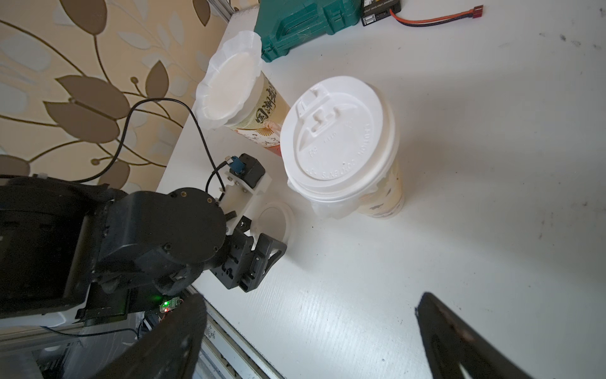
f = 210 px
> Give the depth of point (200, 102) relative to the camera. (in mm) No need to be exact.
I'd estimate 275 mm.
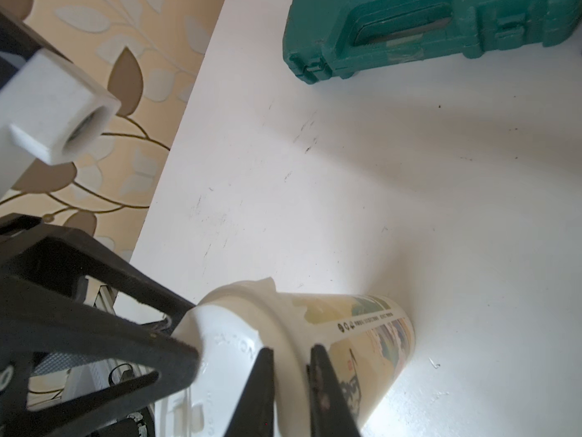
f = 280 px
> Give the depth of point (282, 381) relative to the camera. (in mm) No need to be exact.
I'd estimate 96 mm.
